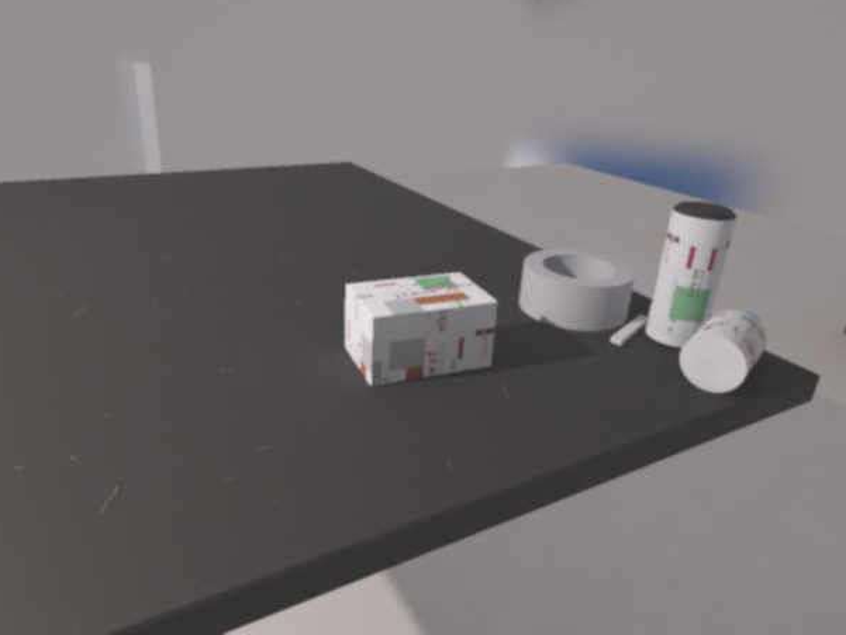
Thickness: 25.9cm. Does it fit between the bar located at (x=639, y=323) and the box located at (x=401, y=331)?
No
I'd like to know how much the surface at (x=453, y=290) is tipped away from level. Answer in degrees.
Around 0°
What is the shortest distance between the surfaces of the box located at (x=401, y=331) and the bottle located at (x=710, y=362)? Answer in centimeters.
Around 16.0cm
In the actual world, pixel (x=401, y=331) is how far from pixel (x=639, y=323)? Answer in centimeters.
Around 27.8cm
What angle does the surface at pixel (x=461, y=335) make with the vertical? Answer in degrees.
Around 0°
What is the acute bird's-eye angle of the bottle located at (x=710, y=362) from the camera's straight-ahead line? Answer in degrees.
Around 37°
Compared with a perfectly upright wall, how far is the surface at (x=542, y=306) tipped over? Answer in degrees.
Around 0°
